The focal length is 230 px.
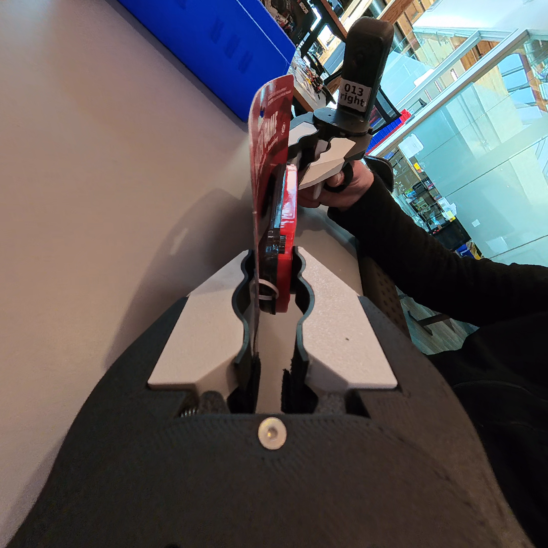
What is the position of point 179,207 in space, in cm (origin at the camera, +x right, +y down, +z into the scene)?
(-8.4, -6.0, 20.6)

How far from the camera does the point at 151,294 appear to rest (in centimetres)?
15.4

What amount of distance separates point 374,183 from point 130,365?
1.296 feet

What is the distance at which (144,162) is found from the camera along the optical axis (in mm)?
203

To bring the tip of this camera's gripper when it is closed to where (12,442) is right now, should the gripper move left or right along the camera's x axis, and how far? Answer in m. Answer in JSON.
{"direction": "left", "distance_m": 0.104}

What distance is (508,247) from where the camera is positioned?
278.2 cm

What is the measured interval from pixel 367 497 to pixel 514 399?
0.380 meters

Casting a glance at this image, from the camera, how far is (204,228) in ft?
0.703

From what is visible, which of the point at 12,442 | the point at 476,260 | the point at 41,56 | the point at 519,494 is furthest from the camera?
the point at 476,260

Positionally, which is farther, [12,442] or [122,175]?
[122,175]

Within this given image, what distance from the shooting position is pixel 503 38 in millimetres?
3042

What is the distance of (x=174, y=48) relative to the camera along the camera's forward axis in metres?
0.320

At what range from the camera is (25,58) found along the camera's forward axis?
6.78 inches

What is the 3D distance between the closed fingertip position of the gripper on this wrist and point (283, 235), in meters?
0.021

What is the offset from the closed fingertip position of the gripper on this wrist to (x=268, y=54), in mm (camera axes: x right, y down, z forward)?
(-8, -277, 154)

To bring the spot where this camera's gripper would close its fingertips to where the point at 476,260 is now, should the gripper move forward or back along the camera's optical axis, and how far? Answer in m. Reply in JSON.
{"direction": "forward", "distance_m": 0.281}

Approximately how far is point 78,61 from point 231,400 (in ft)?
1.035

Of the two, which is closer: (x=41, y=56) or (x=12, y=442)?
(x=12, y=442)

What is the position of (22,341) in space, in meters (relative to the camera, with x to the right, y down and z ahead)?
(-0.116, 0.031, 0.106)

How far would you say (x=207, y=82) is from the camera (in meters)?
0.344

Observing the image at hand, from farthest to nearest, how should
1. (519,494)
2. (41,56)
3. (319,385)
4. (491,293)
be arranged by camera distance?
(491,293)
(519,494)
(41,56)
(319,385)

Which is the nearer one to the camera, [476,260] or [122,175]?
[122,175]

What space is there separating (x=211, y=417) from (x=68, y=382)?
0.104 m

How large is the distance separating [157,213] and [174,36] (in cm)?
30.1

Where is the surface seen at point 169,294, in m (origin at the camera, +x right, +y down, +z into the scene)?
(-0.074, 0.015, 0.163)

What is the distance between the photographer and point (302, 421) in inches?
2.01

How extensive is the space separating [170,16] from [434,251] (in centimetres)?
53.7
